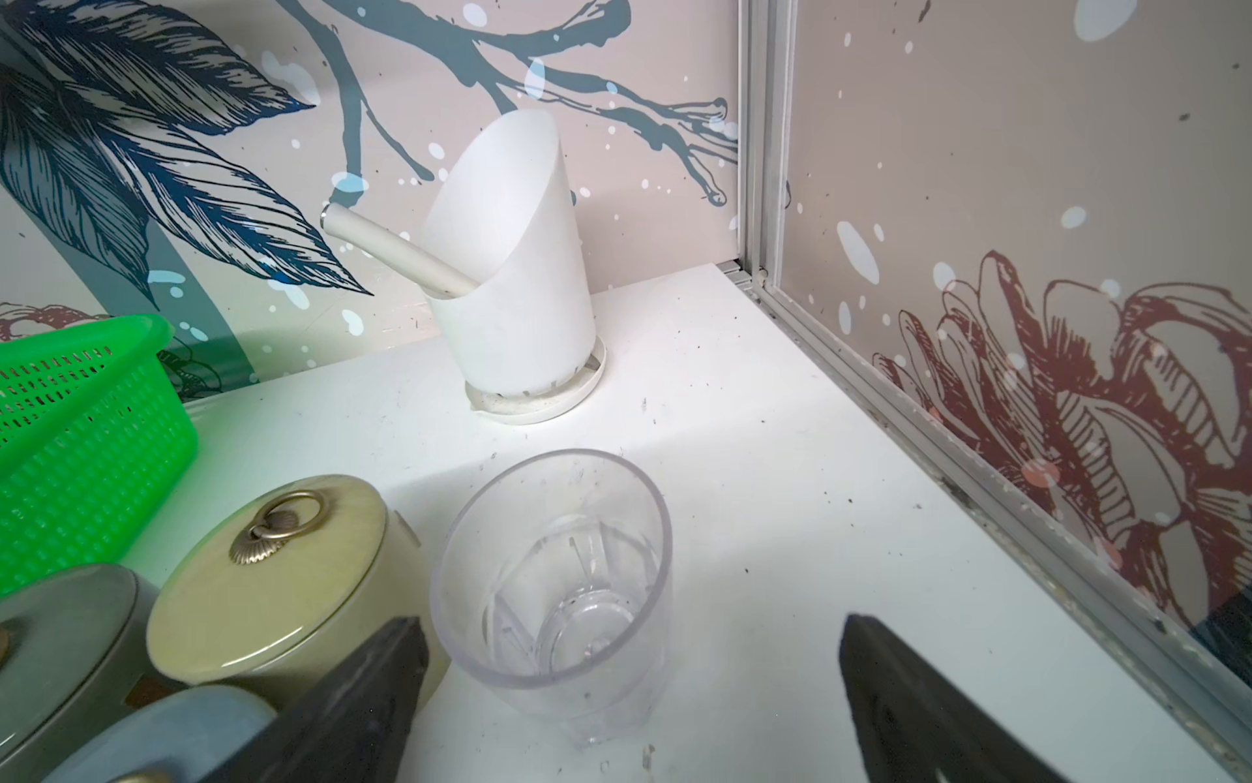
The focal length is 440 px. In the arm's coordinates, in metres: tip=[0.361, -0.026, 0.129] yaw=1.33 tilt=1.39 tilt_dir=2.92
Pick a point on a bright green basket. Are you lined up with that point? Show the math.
Bright green basket: at (106, 393)
Where the gripper would land if lowered vertically: below the image
Error right in the image ≈ -0.343 m
Error up in the image ≈ 0.172 m
Image right, in the arm's axes = (cos(yaw), sin(yaw)) = (cos(1.33), sin(1.33)) = (0.238, 0.971)
Image up, in the arm's axes = (-sin(yaw), cos(yaw)) = (-0.971, 0.238)
Move = error right · image right + error up · image up = -0.343 · (0.238, 0.971) + 0.172 · (-0.971, 0.238) = (-0.249, -0.292) m
Goal = tip + move = (0.361, -0.026) + (-0.249, -0.292) = (0.112, -0.318) m
Distance to move = √((-0.249)² + (-0.292)²) = 0.384 m
Lined up (within 0.02 m)? 0.384 ≥ 0.02, so no
